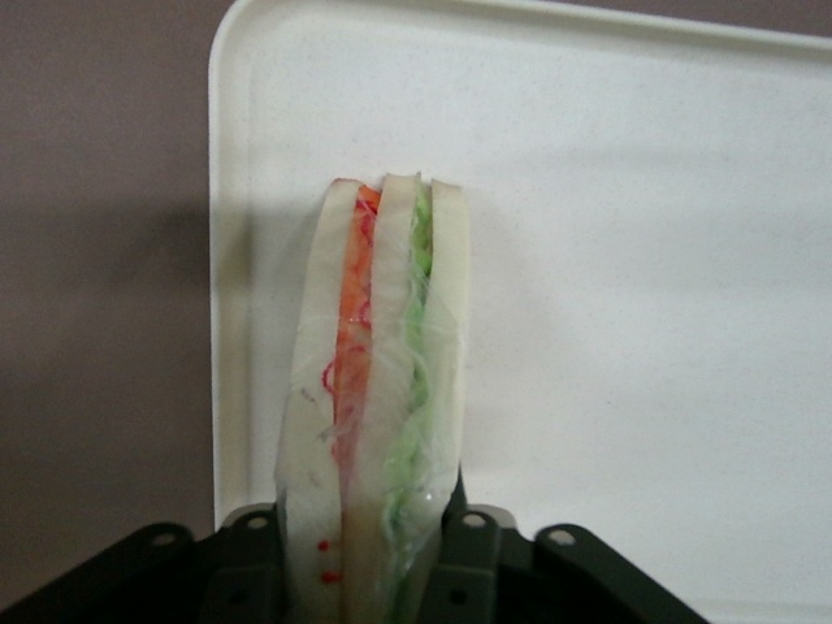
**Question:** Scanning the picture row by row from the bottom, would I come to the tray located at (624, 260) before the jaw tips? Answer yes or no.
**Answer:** No.

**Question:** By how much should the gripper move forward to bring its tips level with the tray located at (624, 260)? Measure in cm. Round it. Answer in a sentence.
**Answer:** The axial distance from the jaws to the tray located at (624, 260) is 5 cm.

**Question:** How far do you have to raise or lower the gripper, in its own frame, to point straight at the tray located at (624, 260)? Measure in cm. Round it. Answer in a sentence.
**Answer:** The up/down offset of the tray located at (624, 260) from the tool axis, in the gripper frame, is 7 cm up.

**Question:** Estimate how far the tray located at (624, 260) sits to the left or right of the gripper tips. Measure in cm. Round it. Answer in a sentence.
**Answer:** The left-right offset of the tray located at (624, 260) with respect to the end effector is 9 cm right.

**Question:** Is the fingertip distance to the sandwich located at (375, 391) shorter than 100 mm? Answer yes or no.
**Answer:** yes

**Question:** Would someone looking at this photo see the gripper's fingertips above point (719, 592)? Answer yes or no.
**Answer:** Yes.

